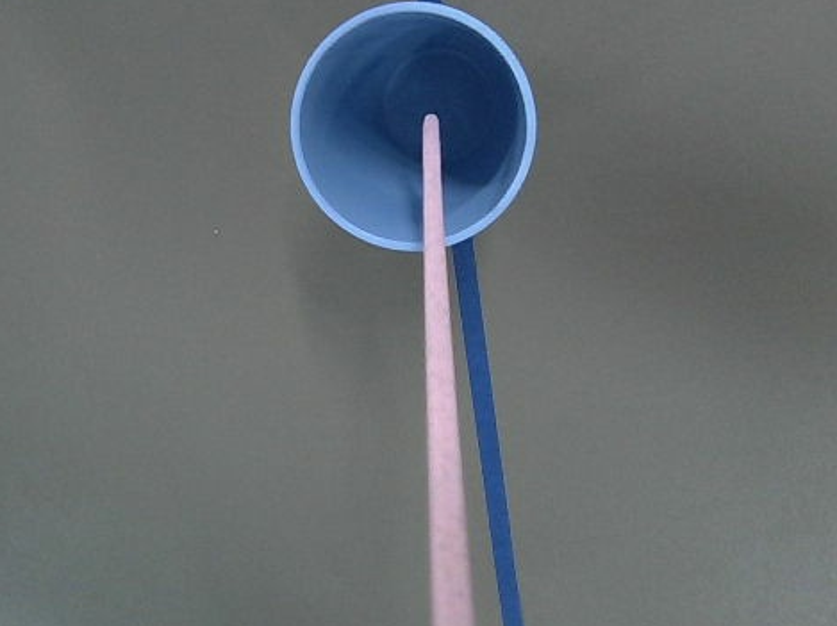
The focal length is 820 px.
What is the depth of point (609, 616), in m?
0.42
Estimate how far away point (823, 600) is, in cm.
39.6
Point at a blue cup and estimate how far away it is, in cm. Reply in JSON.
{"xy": [407, 61], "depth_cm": 35.6}
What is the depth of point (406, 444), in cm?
41.1
